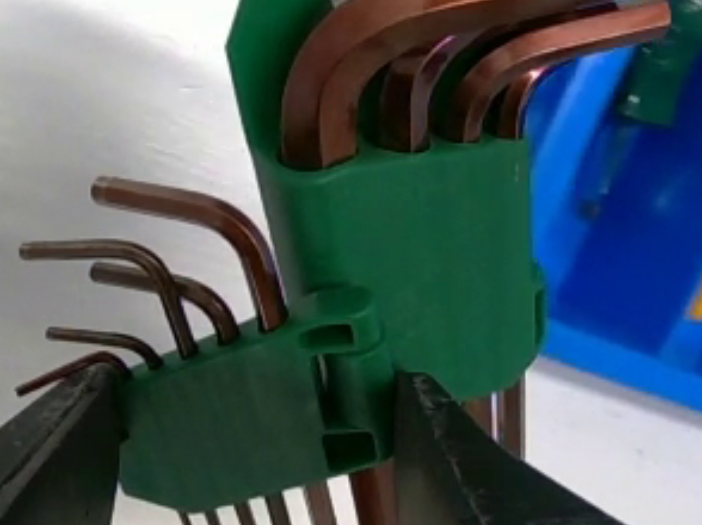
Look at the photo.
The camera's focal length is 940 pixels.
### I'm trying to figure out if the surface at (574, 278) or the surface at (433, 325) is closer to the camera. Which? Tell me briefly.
The nearer one is the surface at (433, 325).

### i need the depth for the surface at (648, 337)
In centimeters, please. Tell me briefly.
It's 30.8 cm away.

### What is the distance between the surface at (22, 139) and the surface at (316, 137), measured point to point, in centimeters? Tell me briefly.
Looks like 15.7 cm.

